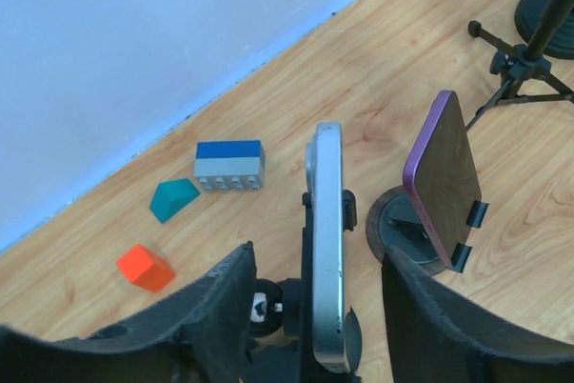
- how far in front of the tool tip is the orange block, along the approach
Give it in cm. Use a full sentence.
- Moving straight along its axis, the tool tip reaches the level of the orange block after 9.6 cm.
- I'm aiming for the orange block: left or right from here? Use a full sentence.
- In this image, the orange block sits on the gripper's left.
